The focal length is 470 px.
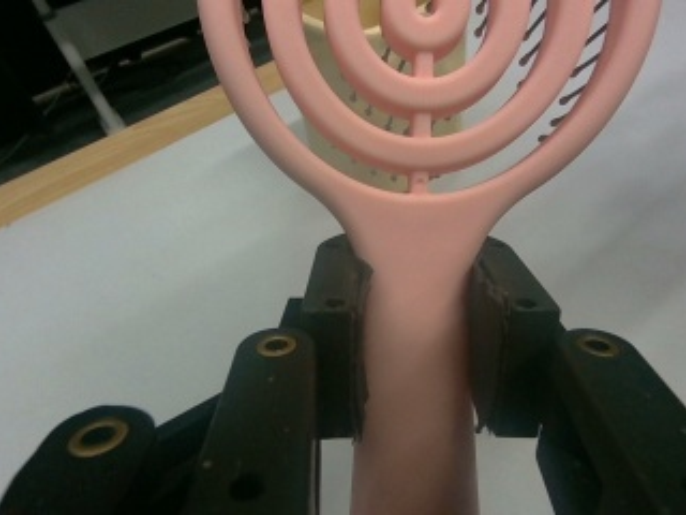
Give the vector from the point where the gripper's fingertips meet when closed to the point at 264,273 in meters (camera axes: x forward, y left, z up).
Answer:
(0.165, 0.061, -0.002)

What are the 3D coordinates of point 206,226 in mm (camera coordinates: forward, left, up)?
(313, 90, 21)

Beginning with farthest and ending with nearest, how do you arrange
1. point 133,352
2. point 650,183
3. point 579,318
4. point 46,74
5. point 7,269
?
point 46,74, point 7,269, point 650,183, point 133,352, point 579,318

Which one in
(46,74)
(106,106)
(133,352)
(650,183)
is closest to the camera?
(133,352)

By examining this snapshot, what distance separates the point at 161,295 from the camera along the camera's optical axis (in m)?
0.279

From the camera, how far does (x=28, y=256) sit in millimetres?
321

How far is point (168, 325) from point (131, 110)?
1.654 metres

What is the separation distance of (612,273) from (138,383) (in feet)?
0.832

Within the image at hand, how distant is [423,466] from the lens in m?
0.080

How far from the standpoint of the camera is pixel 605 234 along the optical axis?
25.7 cm

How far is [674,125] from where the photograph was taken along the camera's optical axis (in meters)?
0.308

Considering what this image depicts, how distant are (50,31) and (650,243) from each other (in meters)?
1.634

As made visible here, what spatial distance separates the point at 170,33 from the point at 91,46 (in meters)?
0.278

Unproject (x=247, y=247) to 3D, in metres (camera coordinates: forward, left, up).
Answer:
(0.294, 0.059, 0.006)

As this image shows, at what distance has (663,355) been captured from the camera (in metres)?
0.207

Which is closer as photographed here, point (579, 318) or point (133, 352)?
point (579, 318)

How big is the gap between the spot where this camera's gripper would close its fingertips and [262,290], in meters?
0.168

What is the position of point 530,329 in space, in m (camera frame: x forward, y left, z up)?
(0.067, -0.028, -0.011)

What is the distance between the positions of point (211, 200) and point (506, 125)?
0.287 m

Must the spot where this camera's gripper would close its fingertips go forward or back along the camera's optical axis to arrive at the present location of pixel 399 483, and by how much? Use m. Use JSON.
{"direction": "back", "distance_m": 0.033}

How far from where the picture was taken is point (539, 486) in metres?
0.181

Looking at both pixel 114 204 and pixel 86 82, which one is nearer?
pixel 114 204

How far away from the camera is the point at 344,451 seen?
0.202m

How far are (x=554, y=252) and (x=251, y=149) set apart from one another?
23.2cm

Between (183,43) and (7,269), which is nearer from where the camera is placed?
(7,269)

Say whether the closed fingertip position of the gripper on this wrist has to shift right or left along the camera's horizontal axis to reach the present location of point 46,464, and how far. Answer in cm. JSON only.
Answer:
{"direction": "left", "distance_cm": 4.9}

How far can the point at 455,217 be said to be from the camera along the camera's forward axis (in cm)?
7.8
